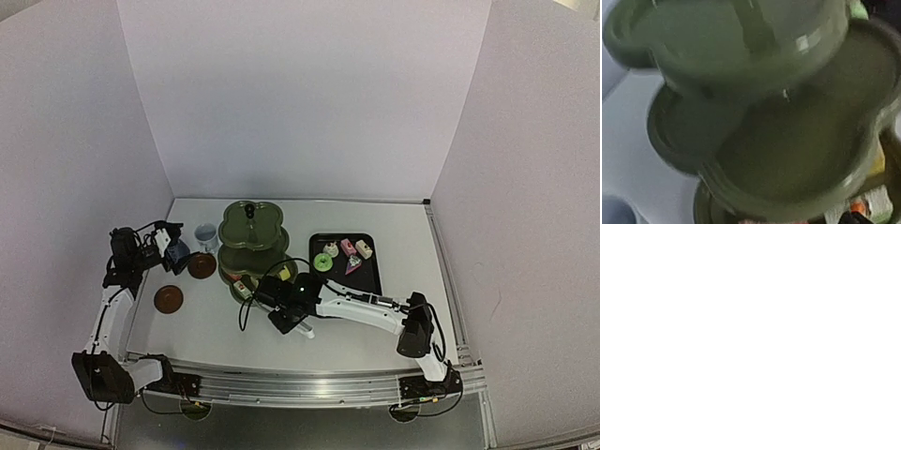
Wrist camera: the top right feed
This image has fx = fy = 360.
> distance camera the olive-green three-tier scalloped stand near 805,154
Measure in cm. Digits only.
27.9
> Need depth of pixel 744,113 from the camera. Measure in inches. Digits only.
12.6
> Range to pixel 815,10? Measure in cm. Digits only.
18.3
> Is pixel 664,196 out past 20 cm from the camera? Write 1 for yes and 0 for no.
1
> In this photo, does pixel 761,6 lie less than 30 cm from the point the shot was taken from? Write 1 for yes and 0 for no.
1
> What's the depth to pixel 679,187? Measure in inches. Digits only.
17.6
